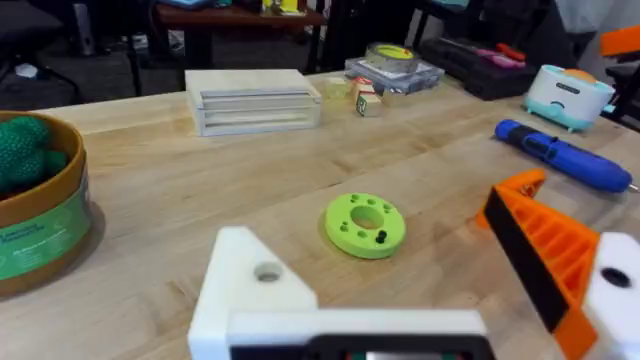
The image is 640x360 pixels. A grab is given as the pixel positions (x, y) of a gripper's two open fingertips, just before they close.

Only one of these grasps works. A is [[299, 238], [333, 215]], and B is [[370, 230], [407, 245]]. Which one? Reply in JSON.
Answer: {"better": "B", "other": "finger_hits_object"}

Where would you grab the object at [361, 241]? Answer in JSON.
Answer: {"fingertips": [[312, 212], [368, 226]]}

